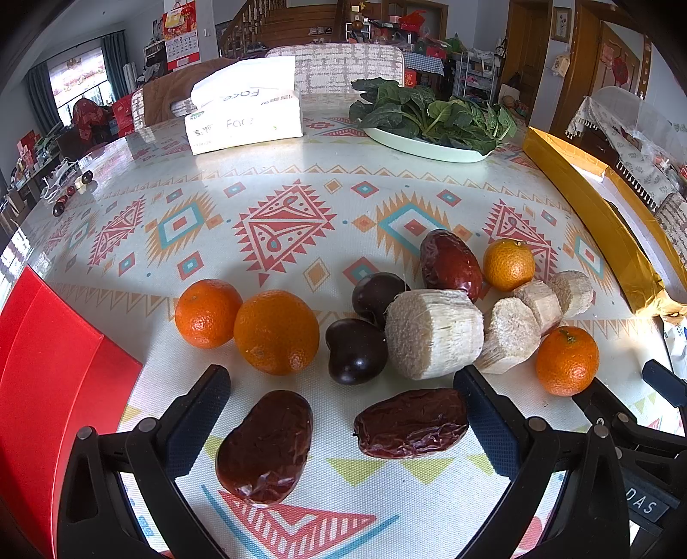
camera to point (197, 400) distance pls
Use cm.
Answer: around 7.9 cm
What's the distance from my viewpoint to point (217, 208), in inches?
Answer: around 7.5 in
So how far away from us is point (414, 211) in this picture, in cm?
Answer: around 18.5 cm
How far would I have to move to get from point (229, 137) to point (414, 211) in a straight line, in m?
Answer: around 0.227 m
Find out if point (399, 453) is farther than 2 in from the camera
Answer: yes
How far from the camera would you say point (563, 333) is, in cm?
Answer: around 9.3 cm
